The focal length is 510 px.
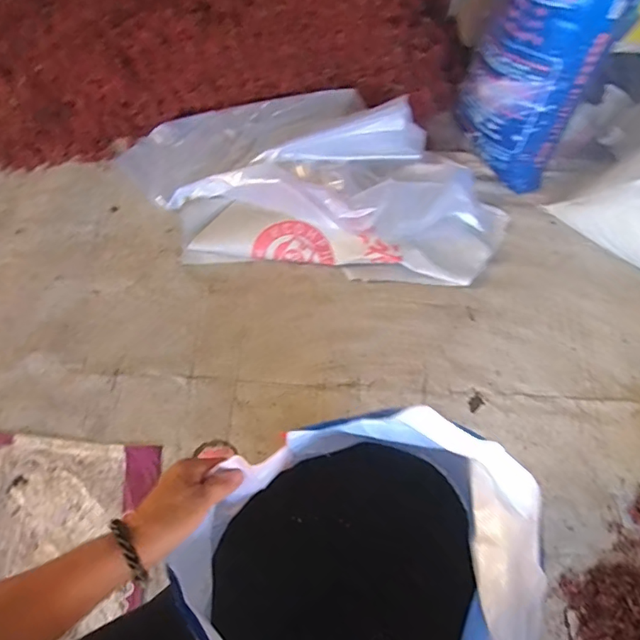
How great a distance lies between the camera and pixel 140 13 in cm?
171.0

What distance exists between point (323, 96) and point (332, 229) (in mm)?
529

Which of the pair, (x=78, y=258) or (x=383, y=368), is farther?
(x=78, y=258)

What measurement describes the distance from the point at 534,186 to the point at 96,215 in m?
1.380

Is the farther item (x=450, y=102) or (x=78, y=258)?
(x=450, y=102)

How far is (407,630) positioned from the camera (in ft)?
1.999

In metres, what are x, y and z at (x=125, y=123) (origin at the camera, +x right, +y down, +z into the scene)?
(-0.641, -0.646, 1.686)

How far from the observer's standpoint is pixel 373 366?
140.2cm

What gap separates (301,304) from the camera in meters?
1.478

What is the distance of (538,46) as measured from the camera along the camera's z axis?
1.280 meters

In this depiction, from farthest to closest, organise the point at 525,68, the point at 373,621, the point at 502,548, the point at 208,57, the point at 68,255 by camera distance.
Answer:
the point at 208,57
the point at 68,255
the point at 525,68
the point at 373,621
the point at 502,548

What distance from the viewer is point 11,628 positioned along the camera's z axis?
36.8cm

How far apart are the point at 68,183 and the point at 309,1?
100.7cm

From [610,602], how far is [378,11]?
185.6 cm

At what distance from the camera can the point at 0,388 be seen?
135.1 centimetres

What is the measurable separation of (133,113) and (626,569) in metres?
1.888

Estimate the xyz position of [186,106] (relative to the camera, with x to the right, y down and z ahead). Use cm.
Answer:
(-44.8, -71.9, 172.3)

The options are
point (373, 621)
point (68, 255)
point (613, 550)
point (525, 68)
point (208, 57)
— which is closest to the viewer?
point (373, 621)

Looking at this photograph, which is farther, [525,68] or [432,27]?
[432,27]

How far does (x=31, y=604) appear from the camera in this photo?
375 millimetres

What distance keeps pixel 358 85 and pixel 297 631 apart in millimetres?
1618

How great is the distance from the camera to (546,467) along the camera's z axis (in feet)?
4.223

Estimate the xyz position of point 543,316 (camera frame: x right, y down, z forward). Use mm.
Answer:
(635, -10, 1434)
